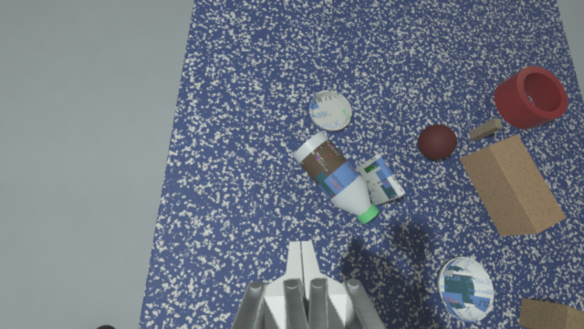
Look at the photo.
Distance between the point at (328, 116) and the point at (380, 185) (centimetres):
14.5
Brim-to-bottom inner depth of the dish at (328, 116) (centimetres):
0.9
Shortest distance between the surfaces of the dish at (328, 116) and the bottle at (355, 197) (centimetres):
2.0
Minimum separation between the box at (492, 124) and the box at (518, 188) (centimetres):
1.7
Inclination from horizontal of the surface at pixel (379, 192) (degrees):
90
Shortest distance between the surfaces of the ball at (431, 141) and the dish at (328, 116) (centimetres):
11.3
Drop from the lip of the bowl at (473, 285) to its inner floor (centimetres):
2.7
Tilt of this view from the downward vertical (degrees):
19
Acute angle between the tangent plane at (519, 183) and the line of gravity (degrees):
90
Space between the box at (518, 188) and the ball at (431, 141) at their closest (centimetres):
3.4
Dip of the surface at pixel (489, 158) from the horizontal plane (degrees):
89
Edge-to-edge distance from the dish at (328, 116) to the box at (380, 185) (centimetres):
6.7
